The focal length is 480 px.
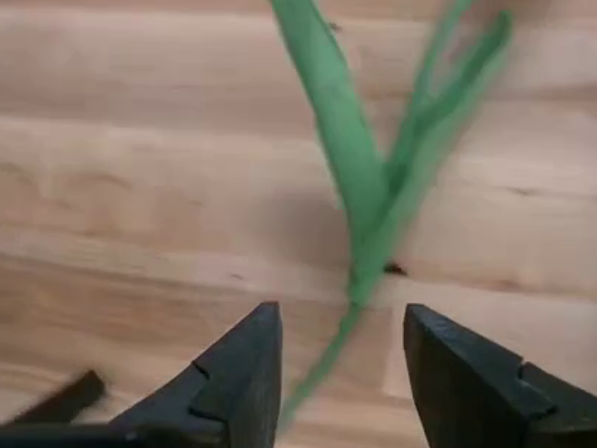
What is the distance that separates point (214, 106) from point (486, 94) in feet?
0.321

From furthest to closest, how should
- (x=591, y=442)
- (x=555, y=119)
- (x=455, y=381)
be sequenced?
(x=555, y=119), (x=455, y=381), (x=591, y=442)

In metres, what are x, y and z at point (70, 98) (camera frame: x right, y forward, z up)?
(-0.091, 0.190, 0.050)

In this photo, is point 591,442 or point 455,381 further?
point 455,381

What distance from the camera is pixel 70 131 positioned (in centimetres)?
19.1

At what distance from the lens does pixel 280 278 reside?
0.179 m

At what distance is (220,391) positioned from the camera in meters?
0.064

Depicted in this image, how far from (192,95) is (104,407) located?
0.434 feet

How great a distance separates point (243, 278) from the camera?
0.596ft

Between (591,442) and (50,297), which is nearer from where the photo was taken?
(591,442)

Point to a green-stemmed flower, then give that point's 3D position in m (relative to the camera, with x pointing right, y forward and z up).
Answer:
(362, 166), at (0.023, 0.171, 0.021)

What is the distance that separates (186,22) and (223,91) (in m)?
0.030

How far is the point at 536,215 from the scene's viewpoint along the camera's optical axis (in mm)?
161

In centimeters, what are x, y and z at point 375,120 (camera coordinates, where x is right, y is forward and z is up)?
(2.7, 16.9, 3.7)

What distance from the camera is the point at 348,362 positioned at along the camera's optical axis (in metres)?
0.176

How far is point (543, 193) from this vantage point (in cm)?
16.1

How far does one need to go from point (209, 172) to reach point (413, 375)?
4.54 inches

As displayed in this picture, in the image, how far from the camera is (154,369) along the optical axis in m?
0.190
